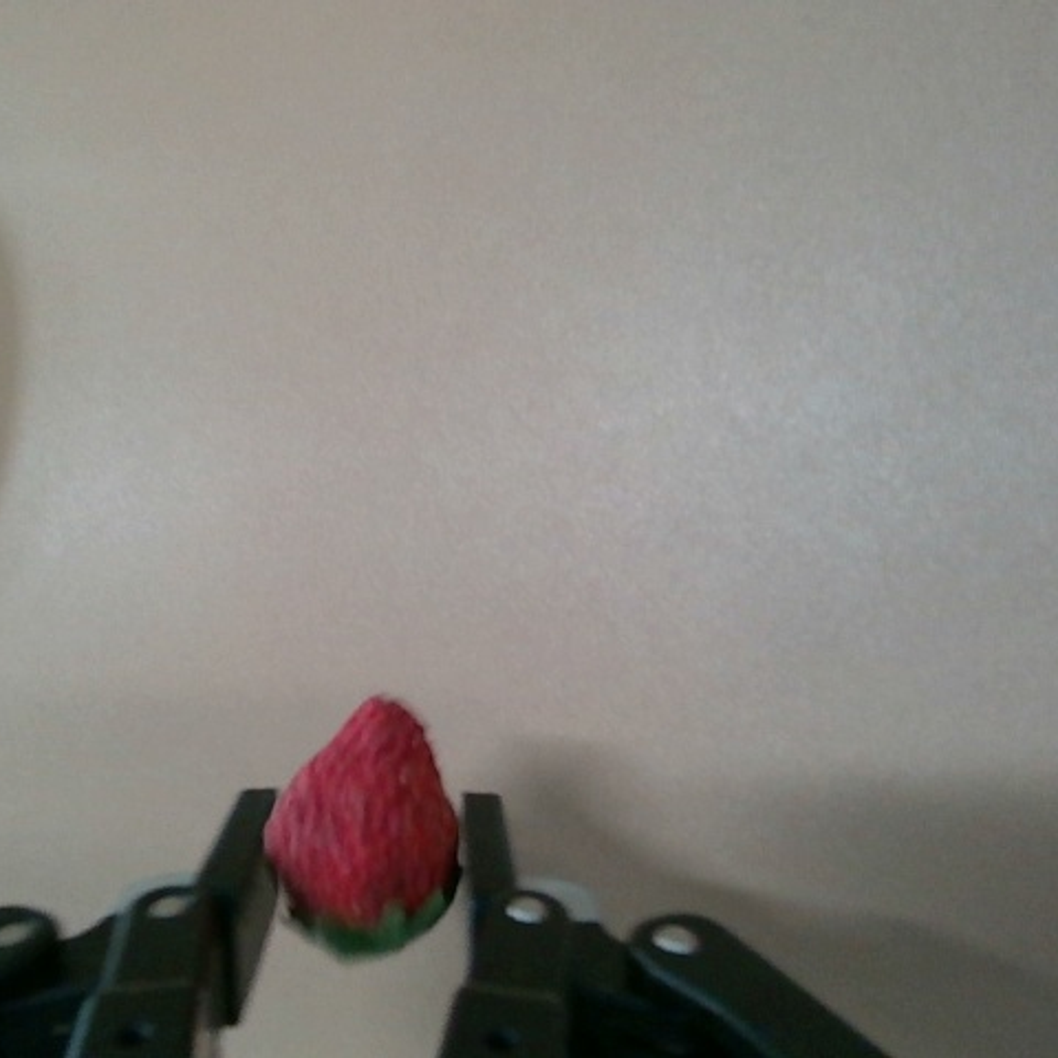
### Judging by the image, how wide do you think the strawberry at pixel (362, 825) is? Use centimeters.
3.0 cm or so.

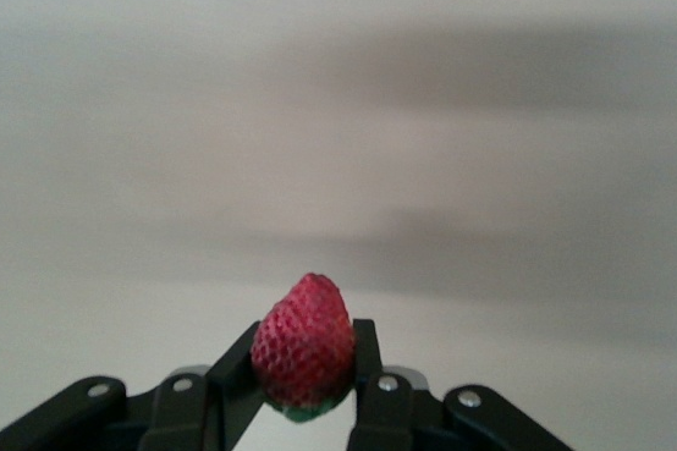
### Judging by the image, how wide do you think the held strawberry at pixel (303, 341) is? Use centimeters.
3.0 cm or so.

